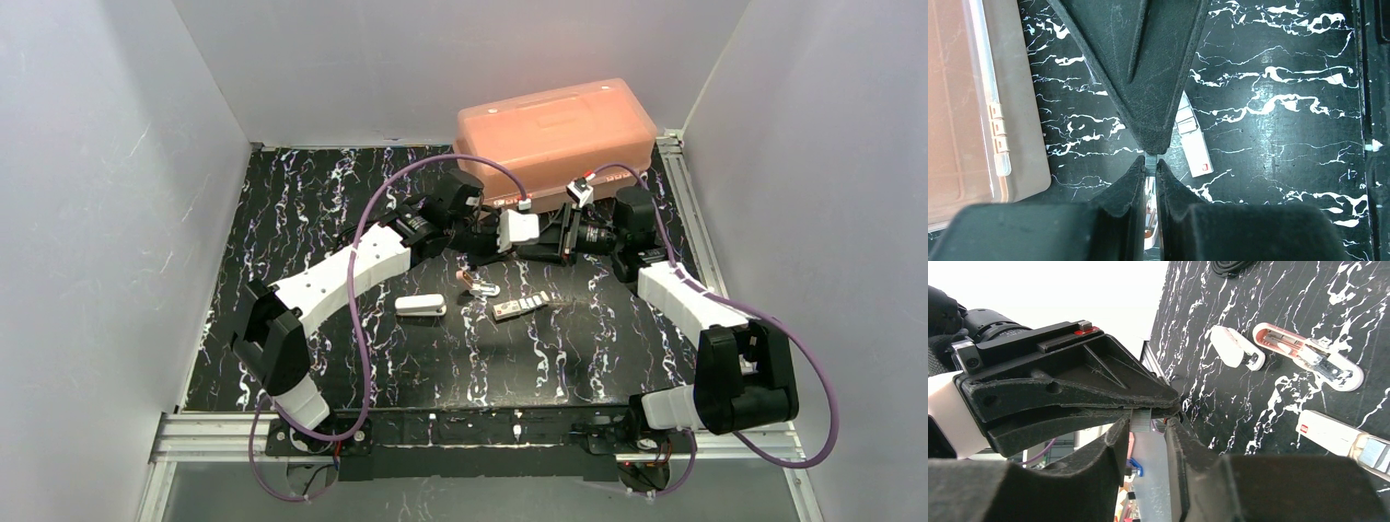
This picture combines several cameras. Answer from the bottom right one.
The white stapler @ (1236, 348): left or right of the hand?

right

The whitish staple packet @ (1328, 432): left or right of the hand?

right

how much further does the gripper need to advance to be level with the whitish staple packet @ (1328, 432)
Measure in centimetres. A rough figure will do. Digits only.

3

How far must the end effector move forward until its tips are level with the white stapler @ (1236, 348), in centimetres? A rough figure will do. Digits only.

17

